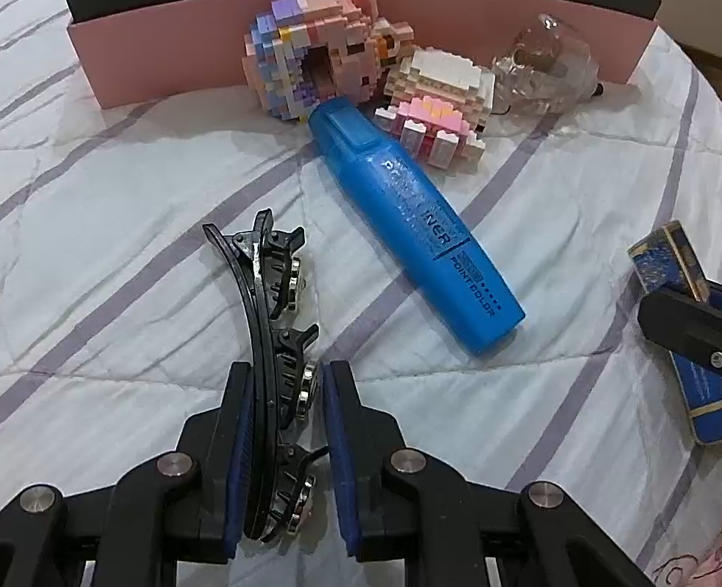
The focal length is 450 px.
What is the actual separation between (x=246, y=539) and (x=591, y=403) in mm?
111

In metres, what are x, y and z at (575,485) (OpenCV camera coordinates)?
(0.067, 0.059, 0.120)

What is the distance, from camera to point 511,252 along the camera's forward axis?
152mm

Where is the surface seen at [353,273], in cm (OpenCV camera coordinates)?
(-0.2, -0.6, 14.2)

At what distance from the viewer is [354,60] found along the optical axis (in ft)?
0.49

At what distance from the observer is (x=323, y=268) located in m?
0.14

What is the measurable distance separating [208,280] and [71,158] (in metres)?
0.08

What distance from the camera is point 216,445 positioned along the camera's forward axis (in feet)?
0.29

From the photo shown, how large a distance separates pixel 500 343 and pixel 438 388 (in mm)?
25

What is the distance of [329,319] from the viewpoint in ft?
0.44

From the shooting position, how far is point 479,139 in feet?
0.53

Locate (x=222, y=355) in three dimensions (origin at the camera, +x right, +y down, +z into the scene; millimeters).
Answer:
(-39, 18, 125)

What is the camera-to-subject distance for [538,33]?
0.550 feet

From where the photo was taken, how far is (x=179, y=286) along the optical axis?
13.2 cm

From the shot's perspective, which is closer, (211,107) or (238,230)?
(238,230)

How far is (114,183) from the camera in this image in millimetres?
145

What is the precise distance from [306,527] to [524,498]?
0.06m

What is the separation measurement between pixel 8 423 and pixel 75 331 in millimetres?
38

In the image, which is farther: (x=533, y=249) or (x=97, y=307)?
(x=533, y=249)

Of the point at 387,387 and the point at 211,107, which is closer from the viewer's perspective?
the point at 387,387

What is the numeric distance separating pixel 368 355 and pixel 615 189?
0.13m
